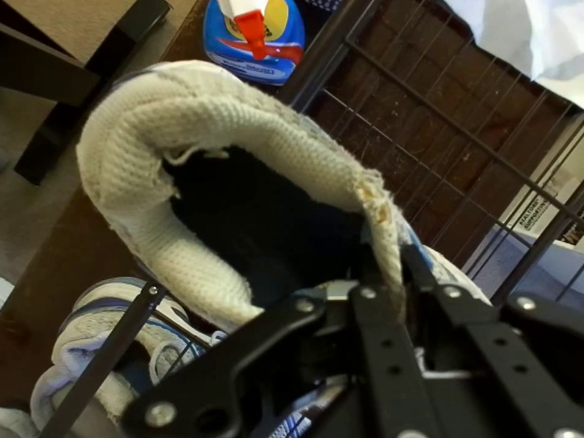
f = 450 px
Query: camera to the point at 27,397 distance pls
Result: 25 inches
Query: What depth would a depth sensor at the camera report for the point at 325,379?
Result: 5 inches
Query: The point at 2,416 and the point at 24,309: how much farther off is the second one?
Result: 7 inches
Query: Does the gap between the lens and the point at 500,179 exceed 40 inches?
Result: no
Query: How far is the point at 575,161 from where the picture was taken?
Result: 24 inches
